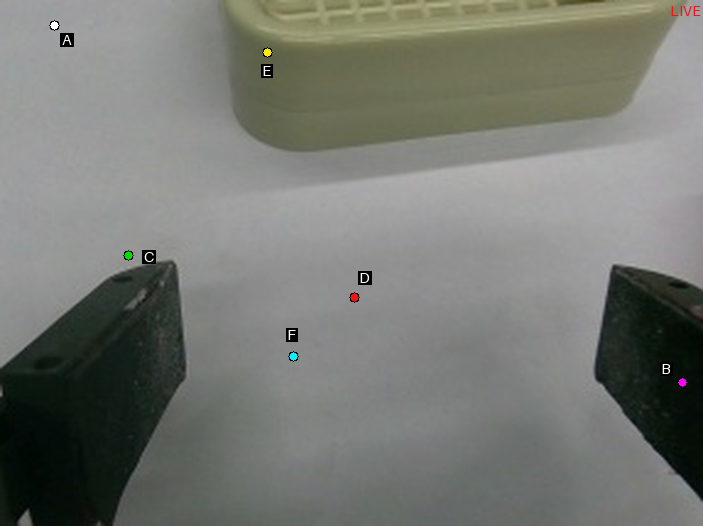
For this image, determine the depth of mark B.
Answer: approximately 7.6 centimetres
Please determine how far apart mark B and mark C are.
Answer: approximately 11.2 centimetres
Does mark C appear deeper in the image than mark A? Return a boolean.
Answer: false
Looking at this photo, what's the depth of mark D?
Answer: approximately 12.3 centimetres
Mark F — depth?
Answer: approximately 11.4 centimetres
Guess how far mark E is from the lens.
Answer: approximately 12.2 centimetres
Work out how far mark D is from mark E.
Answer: approximately 6.0 centimetres
